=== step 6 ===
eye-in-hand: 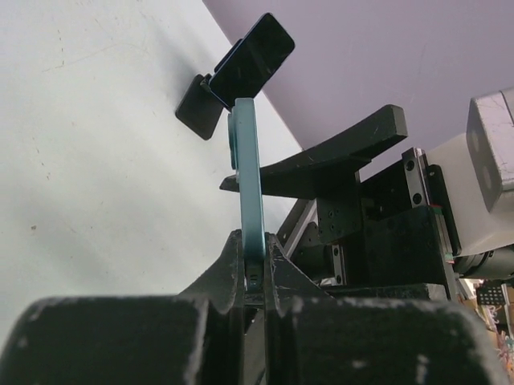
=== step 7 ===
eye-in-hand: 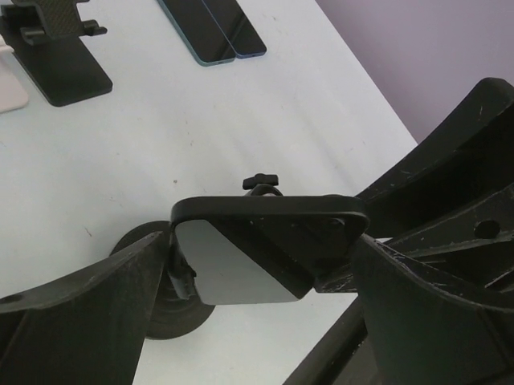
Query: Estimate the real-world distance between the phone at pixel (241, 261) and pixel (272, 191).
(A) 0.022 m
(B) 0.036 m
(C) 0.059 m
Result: C
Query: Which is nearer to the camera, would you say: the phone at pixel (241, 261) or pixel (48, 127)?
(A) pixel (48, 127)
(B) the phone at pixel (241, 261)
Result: B
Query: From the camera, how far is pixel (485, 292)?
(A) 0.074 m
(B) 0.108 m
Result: A
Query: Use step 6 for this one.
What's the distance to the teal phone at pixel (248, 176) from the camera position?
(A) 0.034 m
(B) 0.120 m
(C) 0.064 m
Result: B
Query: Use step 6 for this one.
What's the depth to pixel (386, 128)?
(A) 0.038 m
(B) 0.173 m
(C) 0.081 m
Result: B
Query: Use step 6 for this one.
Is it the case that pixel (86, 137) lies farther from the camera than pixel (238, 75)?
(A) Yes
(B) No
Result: B
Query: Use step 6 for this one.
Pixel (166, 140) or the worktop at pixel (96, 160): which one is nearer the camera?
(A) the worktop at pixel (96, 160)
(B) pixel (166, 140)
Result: A
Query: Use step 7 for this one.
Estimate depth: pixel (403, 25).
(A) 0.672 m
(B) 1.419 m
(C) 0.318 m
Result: A
